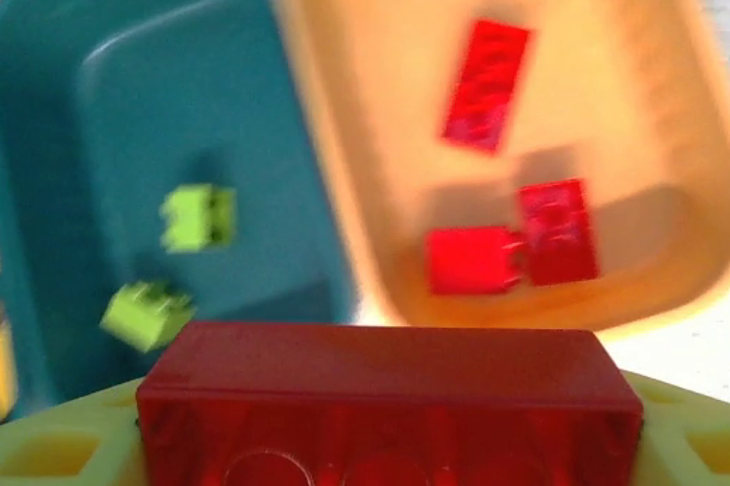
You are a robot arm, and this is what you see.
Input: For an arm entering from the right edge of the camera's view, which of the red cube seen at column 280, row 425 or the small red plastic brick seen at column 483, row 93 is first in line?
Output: The small red plastic brick.
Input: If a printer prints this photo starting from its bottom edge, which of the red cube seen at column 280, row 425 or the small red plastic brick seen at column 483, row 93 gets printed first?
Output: The red cube.
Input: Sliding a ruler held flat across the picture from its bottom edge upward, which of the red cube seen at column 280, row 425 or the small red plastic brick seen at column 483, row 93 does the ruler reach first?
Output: The red cube.
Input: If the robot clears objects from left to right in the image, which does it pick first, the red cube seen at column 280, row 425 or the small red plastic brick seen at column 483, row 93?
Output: The red cube.
